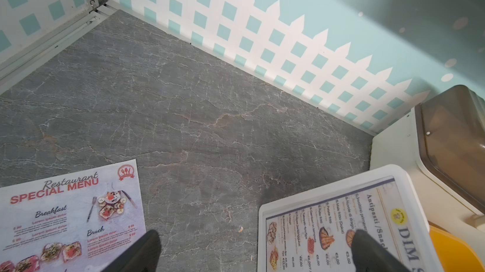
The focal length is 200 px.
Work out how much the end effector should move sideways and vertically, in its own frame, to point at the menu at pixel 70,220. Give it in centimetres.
22.4 to the left; 11.3 down
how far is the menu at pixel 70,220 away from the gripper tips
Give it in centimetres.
27.2
